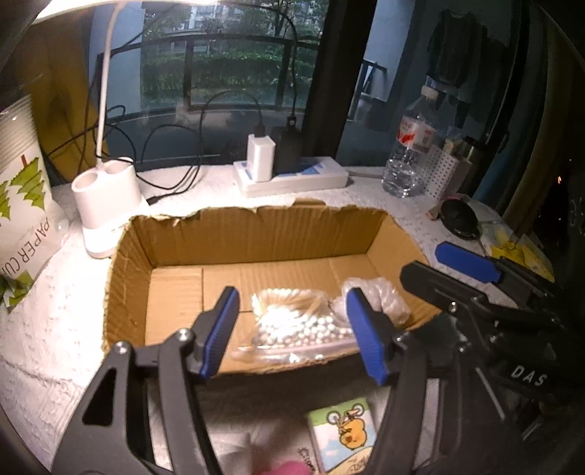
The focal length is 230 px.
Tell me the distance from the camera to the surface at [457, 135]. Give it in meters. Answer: Approximately 0.355 metres.
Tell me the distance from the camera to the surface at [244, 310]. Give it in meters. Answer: Approximately 0.192 metres.
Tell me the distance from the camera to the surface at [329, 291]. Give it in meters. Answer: Approximately 0.223 metres.
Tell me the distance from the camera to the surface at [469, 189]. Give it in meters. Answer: Approximately 0.796 metres.
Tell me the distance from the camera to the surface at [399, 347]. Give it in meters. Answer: Approximately 0.070 metres.
